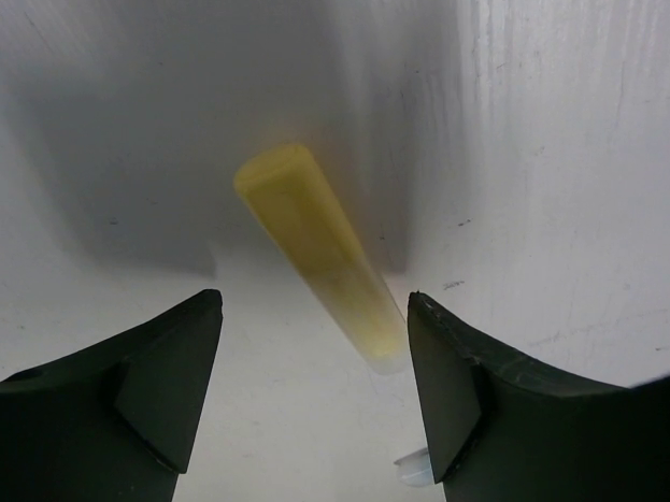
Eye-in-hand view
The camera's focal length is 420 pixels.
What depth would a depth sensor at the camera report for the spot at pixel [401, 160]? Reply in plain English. Seen from the camera, the spot at pixel [401, 160] lies at a depth of 0.128 m.
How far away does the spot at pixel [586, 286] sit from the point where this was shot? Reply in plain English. The camera sees the spot at pixel [586, 286] at a depth of 0.170 m.
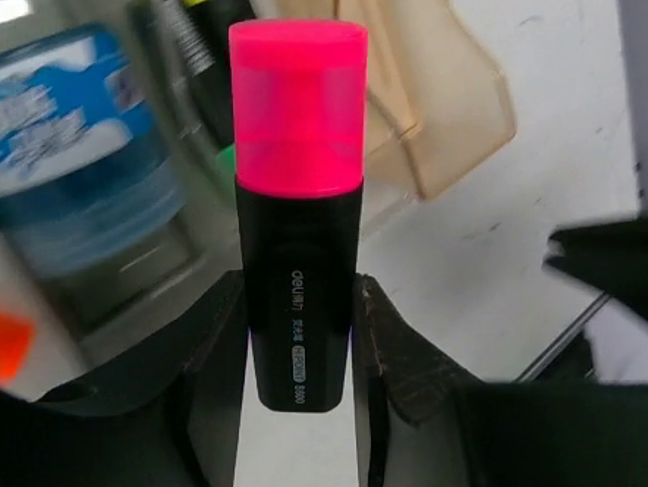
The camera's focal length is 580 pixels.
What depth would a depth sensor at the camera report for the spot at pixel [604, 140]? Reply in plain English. Seen from the camera, the spot at pixel [604, 140] lies at a depth of 0.490 m.
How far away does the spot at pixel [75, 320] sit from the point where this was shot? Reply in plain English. The camera sees the spot at pixel [75, 320] at a depth of 0.253 m.
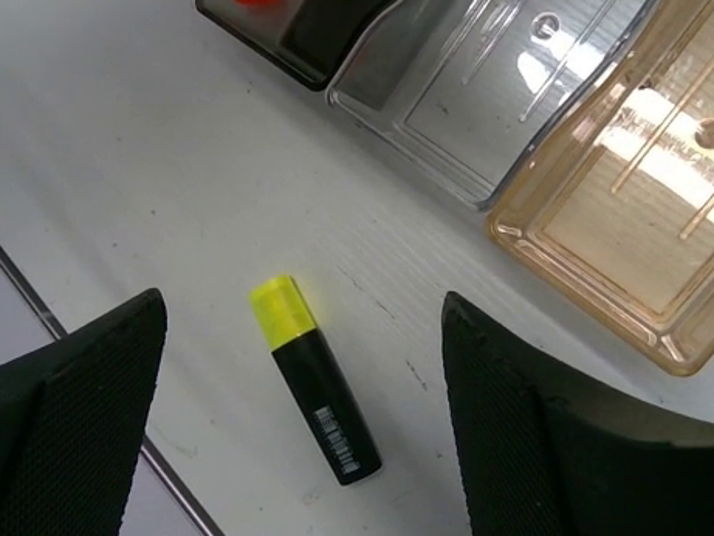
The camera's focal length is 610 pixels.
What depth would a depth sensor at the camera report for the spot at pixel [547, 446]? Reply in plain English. Seen from the camera, the spot at pixel [547, 446] lies at a depth of 0.081 m.
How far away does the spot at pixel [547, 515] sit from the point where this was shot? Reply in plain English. The camera sees the spot at pixel [547, 515] at a depth of 0.082 m.
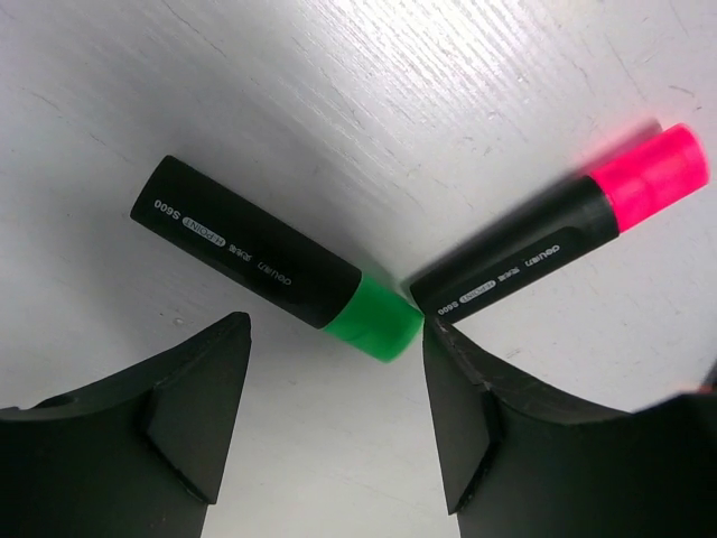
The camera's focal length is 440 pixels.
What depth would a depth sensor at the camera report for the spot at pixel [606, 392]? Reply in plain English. Seen from the camera, the spot at pixel [606, 392] lies at a depth of 0.223 m.
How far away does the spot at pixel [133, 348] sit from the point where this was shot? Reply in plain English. The camera sees the spot at pixel [133, 348] at a depth of 0.170 m.
